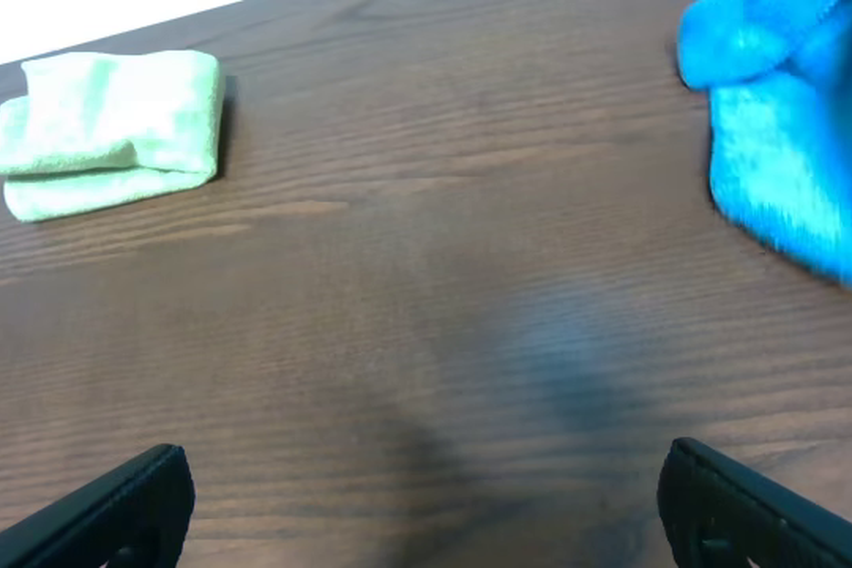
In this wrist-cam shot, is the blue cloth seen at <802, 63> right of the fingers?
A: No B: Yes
B
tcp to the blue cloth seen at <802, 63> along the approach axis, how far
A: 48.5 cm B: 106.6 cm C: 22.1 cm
C
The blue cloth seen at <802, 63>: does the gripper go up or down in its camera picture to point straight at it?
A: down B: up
B
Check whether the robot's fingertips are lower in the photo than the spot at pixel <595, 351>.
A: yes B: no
A
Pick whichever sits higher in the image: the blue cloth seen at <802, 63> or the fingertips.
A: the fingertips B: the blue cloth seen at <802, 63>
B
